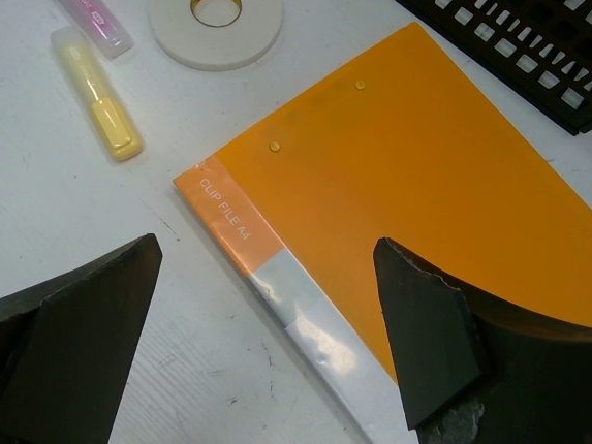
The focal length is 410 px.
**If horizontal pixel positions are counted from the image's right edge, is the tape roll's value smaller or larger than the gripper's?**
larger

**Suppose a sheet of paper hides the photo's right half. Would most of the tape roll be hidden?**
no

